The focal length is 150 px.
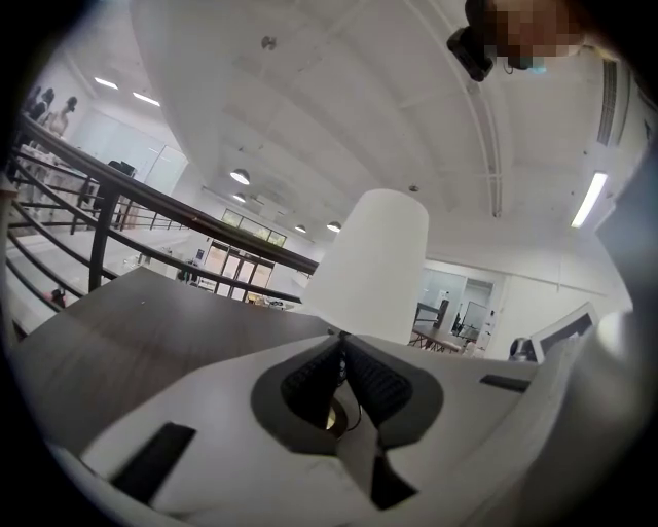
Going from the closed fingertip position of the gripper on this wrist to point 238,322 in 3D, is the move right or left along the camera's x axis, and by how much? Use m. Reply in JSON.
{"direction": "left", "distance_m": 0.318}

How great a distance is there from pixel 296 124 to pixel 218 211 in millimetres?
4887

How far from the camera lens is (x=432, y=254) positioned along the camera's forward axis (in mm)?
3492

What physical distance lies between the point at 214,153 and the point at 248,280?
507.0cm

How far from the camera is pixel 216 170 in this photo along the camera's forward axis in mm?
4272

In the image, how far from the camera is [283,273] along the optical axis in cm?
682.4

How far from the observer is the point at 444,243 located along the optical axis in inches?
131.32

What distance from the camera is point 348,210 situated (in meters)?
5.489

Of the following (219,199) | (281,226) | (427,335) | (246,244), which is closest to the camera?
(246,244)

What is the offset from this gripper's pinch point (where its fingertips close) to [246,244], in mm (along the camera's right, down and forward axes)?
(-418, -126, 523)

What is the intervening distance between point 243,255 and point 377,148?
6568 mm

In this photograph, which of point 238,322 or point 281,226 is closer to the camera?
point 238,322

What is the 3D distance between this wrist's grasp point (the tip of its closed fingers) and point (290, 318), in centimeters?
60.1

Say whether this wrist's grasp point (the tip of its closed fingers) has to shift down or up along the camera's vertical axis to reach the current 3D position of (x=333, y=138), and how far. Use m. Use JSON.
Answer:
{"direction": "up", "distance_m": 2.564}

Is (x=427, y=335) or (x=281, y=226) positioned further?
(x=281, y=226)

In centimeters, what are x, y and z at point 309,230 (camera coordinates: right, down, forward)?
(-121.9, -135.3, 668.6)

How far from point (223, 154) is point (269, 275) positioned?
508.8 centimetres

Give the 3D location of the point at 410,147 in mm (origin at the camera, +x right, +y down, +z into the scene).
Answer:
(1298, -2013, 2248)

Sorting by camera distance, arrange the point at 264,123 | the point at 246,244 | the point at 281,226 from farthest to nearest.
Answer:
1. the point at 281,226
2. the point at 264,123
3. the point at 246,244

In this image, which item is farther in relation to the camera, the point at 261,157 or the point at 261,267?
the point at 261,267

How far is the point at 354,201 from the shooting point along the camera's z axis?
4840 millimetres

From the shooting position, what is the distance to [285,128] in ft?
8.727

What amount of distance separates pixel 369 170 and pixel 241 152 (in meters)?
3.757

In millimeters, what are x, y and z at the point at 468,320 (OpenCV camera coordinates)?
(4127, 1900, 3860)

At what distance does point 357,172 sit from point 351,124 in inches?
53.28

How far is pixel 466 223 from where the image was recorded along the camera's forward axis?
3031 mm

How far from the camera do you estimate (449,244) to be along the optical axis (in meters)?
3.243
